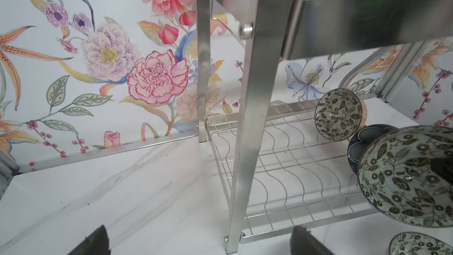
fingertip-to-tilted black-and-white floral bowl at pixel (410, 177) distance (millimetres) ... 326
